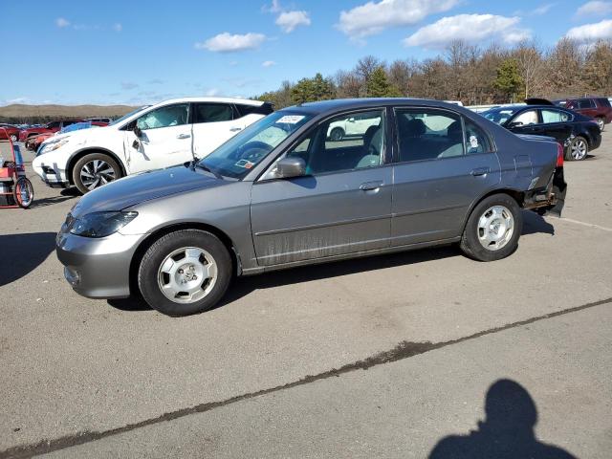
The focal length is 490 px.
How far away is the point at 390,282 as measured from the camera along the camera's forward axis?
4.62 m

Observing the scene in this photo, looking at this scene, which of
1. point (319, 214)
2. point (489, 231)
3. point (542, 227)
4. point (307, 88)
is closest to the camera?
point (319, 214)

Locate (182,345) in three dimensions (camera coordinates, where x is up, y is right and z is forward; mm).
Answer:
(-831, -886, 3518)

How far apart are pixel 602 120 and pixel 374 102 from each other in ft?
86.1

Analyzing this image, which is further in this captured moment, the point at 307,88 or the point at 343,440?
the point at 307,88

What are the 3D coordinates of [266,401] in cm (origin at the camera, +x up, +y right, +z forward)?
(-99, -23, 285)

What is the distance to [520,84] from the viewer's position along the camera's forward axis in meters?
52.8

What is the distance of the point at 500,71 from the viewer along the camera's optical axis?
51531 millimetres

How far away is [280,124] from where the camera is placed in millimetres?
4656

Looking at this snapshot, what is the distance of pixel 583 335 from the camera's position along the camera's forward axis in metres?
3.54

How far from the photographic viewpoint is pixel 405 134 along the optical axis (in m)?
4.62

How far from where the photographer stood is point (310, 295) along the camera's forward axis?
14.2ft

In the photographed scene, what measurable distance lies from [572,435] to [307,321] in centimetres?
193

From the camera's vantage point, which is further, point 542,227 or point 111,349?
point 542,227

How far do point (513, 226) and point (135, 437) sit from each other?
4.10 meters

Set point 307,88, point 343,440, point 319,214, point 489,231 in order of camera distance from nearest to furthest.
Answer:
1. point 343,440
2. point 319,214
3. point 489,231
4. point 307,88

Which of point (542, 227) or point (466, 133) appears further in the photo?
point (542, 227)

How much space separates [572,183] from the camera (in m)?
9.93

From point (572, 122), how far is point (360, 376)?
12.9 m

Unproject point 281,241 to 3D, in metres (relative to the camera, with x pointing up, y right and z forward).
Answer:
(-0.10, -0.21, 4.14)

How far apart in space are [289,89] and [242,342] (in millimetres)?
75245

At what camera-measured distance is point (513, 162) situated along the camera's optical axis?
5.00 metres

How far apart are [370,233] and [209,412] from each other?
7.36 feet
